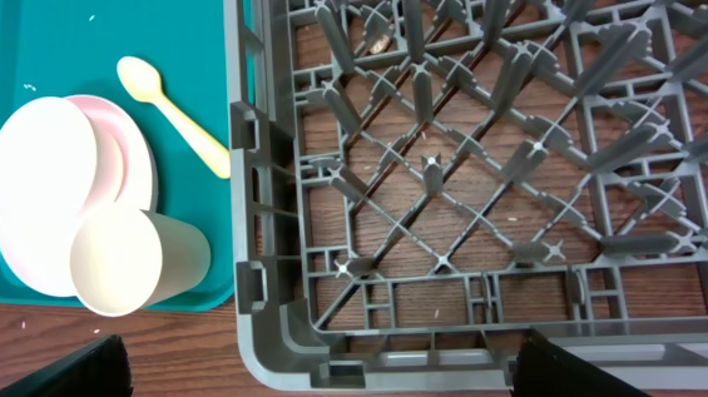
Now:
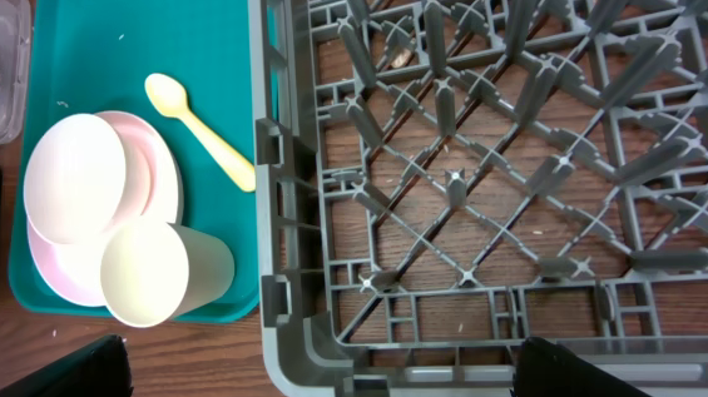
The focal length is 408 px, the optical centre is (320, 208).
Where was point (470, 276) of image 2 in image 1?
[445, 261]
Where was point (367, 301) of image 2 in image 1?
[345, 288]
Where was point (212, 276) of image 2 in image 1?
[187, 264]
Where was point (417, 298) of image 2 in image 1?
[394, 285]
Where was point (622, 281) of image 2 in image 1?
[592, 266]
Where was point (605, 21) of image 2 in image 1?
[580, 10]
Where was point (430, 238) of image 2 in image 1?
[407, 225]
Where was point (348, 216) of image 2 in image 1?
[326, 203]
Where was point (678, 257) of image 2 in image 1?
[645, 241]
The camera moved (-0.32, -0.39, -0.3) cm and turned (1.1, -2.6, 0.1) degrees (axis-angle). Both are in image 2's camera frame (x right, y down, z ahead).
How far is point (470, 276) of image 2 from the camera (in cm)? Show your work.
In image 1: (445, 261)
Lens distortion: small
Corrected for the turn = (445, 261) rotated by (-1.1, 2.6, -0.1) degrees = (466, 270)
Disparity in y = 270 - 276 = -6 px, too small to triangulate
Depth ≈ 27.9 cm
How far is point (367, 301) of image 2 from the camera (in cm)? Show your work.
In image 1: (345, 288)
Lens distortion: small
Corrected for the turn = (345, 288) rotated by (-1.1, 2.6, -0.1) degrees = (364, 296)
Disparity in y = 296 - 301 = -5 px, too small to triangulate
Depth ≈ 30.7 cm
